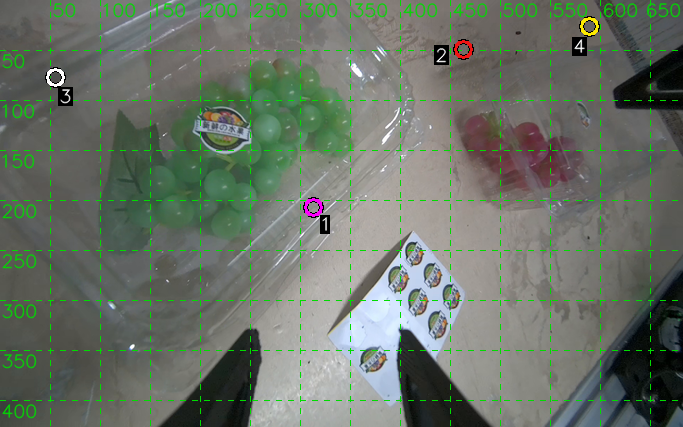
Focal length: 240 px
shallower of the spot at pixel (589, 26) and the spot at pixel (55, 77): The spot at pixel (55, 77).
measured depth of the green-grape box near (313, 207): 202 mm.
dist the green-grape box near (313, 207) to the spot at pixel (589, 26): 504 mm.
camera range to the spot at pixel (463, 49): 283 mm.
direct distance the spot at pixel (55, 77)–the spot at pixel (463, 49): 382 mm.
